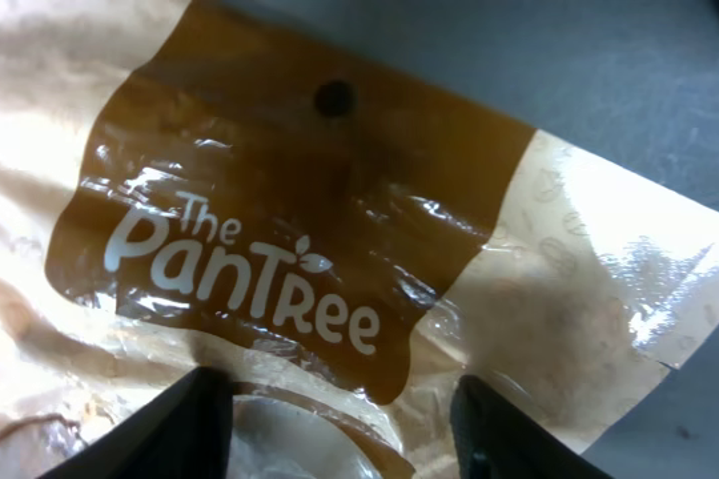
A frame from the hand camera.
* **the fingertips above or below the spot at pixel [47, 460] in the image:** above
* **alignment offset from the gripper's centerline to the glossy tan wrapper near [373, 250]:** 0.7 cm to the right / 3.3 cm up
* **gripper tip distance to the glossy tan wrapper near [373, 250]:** 3.4 cm
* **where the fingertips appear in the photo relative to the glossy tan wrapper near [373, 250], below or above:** below
